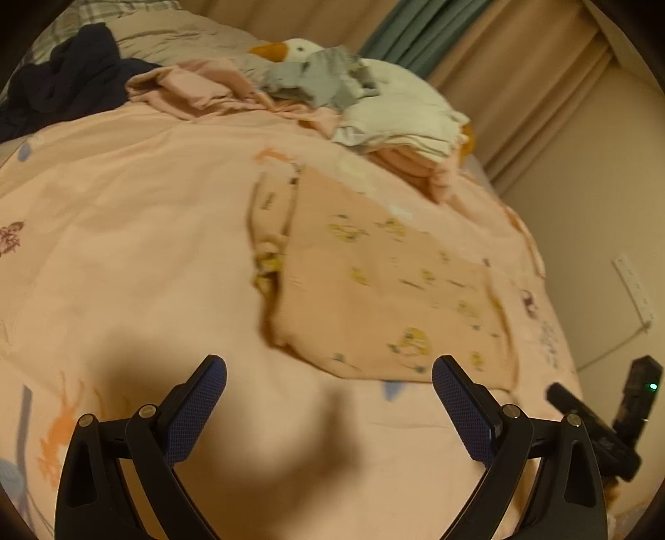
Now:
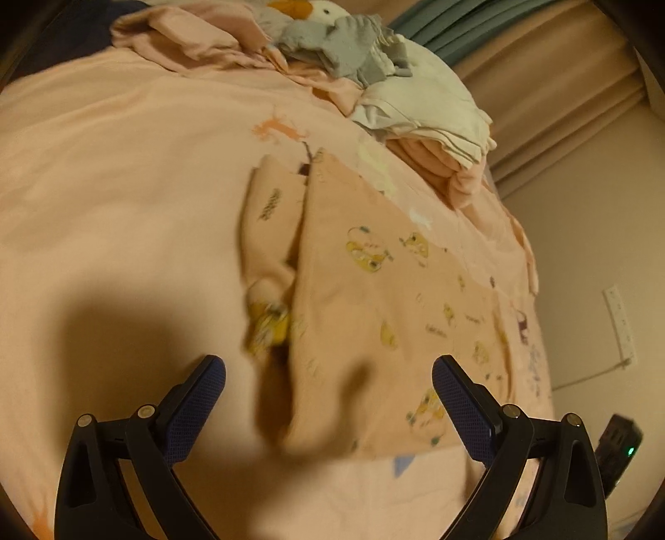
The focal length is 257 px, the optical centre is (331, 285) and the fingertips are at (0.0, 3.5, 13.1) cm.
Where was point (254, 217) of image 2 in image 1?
[257, 208]
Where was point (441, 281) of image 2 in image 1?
[419, 253]
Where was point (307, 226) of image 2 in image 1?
[295, 213]
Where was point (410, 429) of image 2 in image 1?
[394, 355]
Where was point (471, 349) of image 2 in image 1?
[454, 304]
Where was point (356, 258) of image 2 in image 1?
[335, 234]
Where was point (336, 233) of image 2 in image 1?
[316, 217]
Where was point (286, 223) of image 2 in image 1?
[280, 212]
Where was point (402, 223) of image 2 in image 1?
[378, 213]
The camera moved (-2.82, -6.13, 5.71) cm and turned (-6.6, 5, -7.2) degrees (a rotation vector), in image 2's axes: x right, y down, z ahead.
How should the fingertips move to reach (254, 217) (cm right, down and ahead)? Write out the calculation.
Match in image 1: (257, 208)
Lens distortion: too large to triangulate
Depth by eye ~ 14.3 cm
Right of the camera ~ -4.6 cm
Down from the camera ~ -4.1 cm
From the fingertips = (right, down, depth) - fingertips = (-4.6, -4.1, 14.3) - (0.0, 3.5, 13.1) = (-4.6, -7.6, 1.2) cm
Would the fingertips close on that exact spot? no
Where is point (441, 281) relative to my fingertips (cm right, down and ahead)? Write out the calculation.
Match in image 1: (419, 253)
Lens distortion: small
Corrected for the turn = (419, 253) rotated by (6.6, -5, 7.2) degrees = (401, 234)
Disparity in y = 234 - 281 = -47 px
Pixels from centre = 234 - 285 = -51 px
Depth = (focal length * move down - pixels from centre * move ahead) / disparity = (257 * (-6.13) - (-51) * 5.71) / (-47) = (-1575.41 - (-291.21)) / (-47) = -1284.2 / (-47) = 27.3 cm
Right of the camera ~ 12.5 cm
Down from the camera ~ -0.5 cm
From the fingertips = (right, down, depth) - fingertips = (12.5, -0.5, 27.3) - (0.0, 3.5, 13.1) = (12.5, -4.0, 14.2) cm
Would the fingertips close on that exact spot? no
